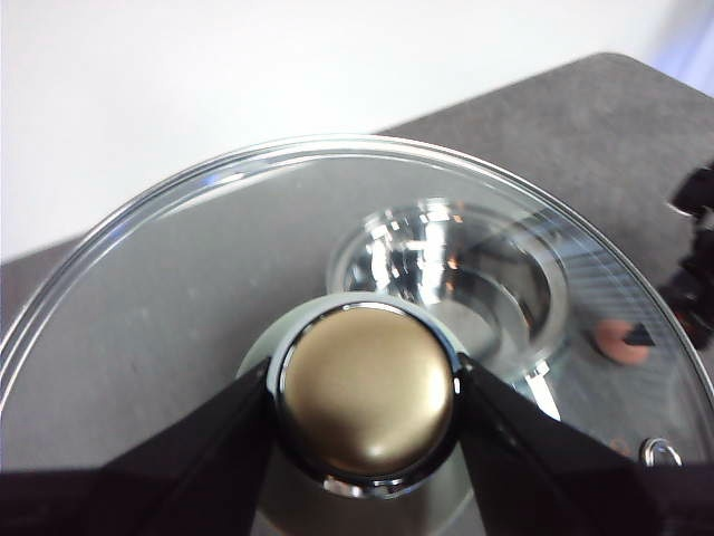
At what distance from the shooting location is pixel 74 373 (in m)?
0.554

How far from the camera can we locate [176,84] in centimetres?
69.8

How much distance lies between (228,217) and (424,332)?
60.1 centimetres

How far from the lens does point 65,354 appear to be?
569 millimetres

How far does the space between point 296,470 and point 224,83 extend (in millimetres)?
717

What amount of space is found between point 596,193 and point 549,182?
0.070 meters

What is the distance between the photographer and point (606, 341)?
550 mm

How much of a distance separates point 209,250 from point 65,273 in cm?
48.9

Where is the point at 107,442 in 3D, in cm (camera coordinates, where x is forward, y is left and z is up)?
(50.9, 25.7, -17.4)

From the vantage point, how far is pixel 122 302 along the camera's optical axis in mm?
605

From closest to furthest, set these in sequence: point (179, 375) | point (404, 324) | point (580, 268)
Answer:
point (404, 324) < point (580, 268) < point (179, 375)

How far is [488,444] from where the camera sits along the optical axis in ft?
0.327

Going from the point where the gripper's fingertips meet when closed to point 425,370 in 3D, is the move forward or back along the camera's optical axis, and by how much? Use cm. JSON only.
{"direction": "back", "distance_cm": 2.0}

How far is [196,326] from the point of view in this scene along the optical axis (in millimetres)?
584

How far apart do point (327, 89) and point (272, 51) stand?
0.380ft

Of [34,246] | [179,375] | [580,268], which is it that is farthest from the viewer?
[34,246]

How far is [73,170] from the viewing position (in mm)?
708

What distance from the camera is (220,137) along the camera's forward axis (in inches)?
30.95

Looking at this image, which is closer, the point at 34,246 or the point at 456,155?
the point at 456,155

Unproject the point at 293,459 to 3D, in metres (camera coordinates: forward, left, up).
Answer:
(0.100, 0.014, -0.037)

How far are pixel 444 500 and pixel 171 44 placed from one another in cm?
69.7

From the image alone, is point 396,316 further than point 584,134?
No

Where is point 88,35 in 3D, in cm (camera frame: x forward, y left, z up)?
(60.8, 33.1, 27.9)

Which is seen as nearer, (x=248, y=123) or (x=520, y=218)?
(x=520, y=218)

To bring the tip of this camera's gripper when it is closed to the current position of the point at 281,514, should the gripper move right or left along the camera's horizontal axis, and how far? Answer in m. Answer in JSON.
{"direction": "left", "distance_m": 0.019}

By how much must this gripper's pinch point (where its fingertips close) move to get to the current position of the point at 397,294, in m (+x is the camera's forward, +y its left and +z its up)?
(0.355, -0.030, 0.005)

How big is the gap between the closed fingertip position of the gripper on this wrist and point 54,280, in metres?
0.115
